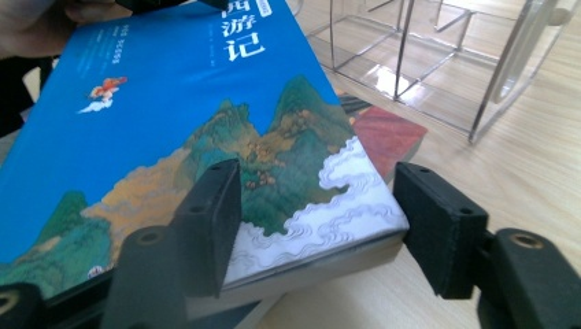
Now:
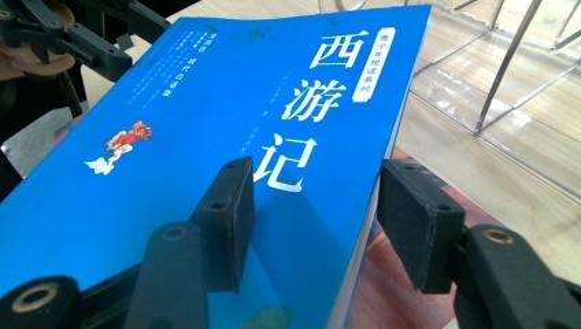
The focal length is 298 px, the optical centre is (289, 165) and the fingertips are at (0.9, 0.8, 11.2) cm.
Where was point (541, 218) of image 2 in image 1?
[444, 149]
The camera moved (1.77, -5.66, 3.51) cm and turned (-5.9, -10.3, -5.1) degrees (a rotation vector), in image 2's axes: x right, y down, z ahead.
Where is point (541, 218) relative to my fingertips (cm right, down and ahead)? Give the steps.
In image 1: (444, 149)
Lens distortion: small
With the camera's turn undone = (444, 149) rotated by (5.9, 10.3, 5.1) degrees = (524, 132)
Parallax in y = 132 - 218 = -86 px
Pixels from centre = 132 - 165 = -33 px
Depth = (focal length * move down - pixels from centre * move ahead) / parallax = (298 * (-5.66) - (-33) * 3.51) / (-86) = (-1686.68 - (-115.83)) / (-86) = -1570.85 / (-86) = 18.3 cm
Right of the camera ~ 15.7 cm
Down from the camera ~ 3.3 cm
Offset = (right, down, depth) - fingertips = (15.7, 3.3, 18.3) - (0.9, 0.8, 11.2) = (14.8, 2.5, 7.1) cm
Between the fingers? no
